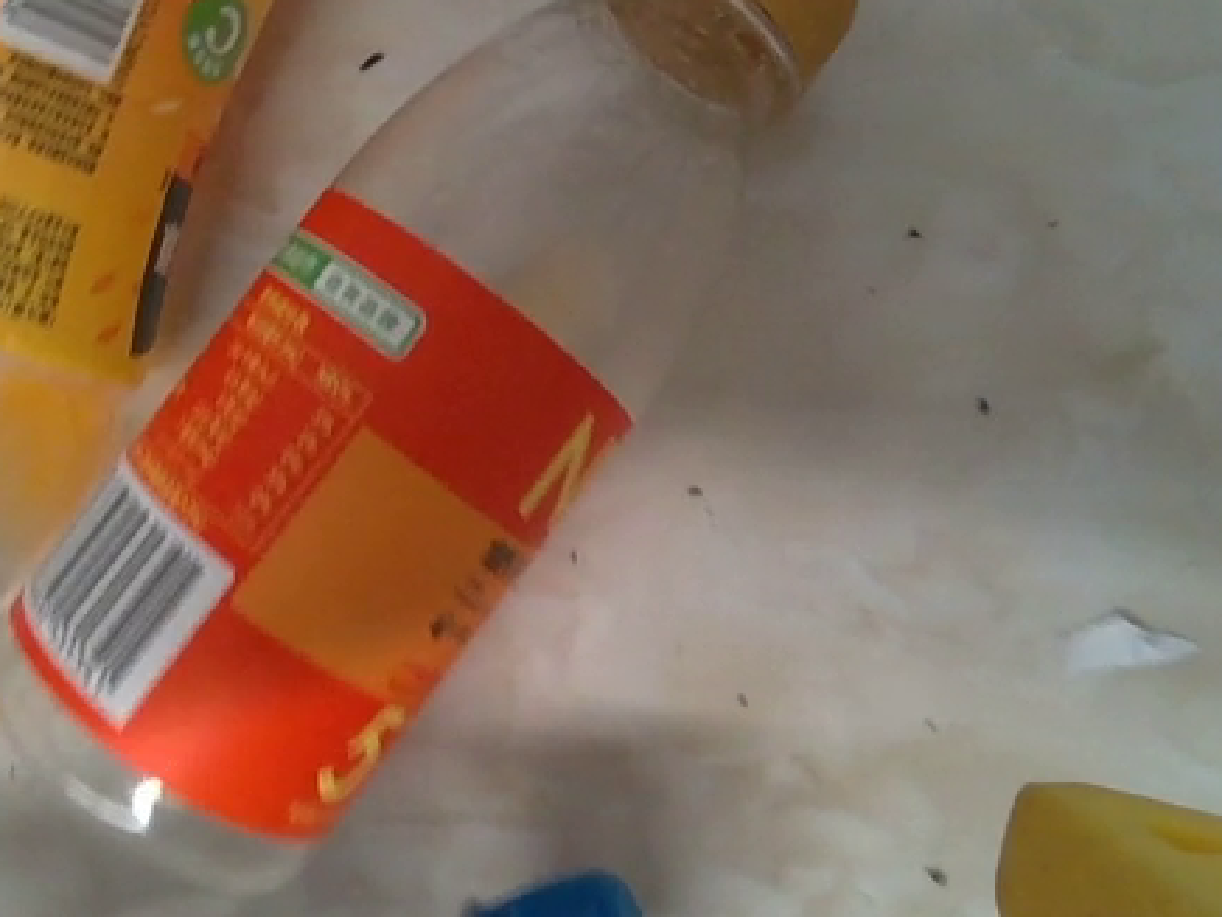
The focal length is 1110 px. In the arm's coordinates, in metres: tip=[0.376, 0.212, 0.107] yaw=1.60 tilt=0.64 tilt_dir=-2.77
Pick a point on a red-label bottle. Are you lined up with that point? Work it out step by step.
Red-label bottle: at (382, 525)
Where the gripper would land if lowered vertically: (621, 714)
Error right in the image ≈ -0.022 m
Error up in the image ≈ 0.030 m
Image right, in the arm's axes = (cos(yaw), sin(yaw)) = (cos(1.60), sin(1.60)) = (-0.029, 1.000)
Image up, in the arm's axes = (-sin(yaw), cos(yaw)) = (-1.000, -0.029)
Move = error right × image right + error up × image up = -0.022 × (-0.029, 1.000) + 0.030 × (-1.000, -0.029) = (-0.029, -0.023) m
Target = tip + move = (0.376, 0.212) + (-0.029, -0.023) = (0.347, 0.189) m
Length of the move = √((-0.029)² + (-0.023)²) = 0.037 m
Lined up (within 0.02 m)? 0.037 ≥ 0.02, so no
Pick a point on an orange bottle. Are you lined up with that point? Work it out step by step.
Orange bottle: at (4, 105)
Where the gripper would land if lowered vertically: (621, 714)
Error right in the image ≈ -0.079 m
Error up in the image ≈ 0.091 m
Image right, in the arm's axes = (cos(yaw), sin(yaw)) = (cos(1.60), sin(1.60)) = (-0.029, 1.000)
Image up, in the arm's axes = (-sin(yaw), cos(yaw)) = (-1.000, -0.029)
Move = error right × image right + error up × image up = -0.079 × (-0.029, 1.000) + 0.091 × (-1.000, -0.029) = (-0.089, -0.082) m
Target = tip + move = (0.376, 0.212) + (-0.089, -0.082) = (0.287, 0.130) m
Length of the move = √((-0.089)² + (-0.082)²) = 0.121 m
Lined up (within 0.02 m)? 0.121 ≥ 0.02, so no
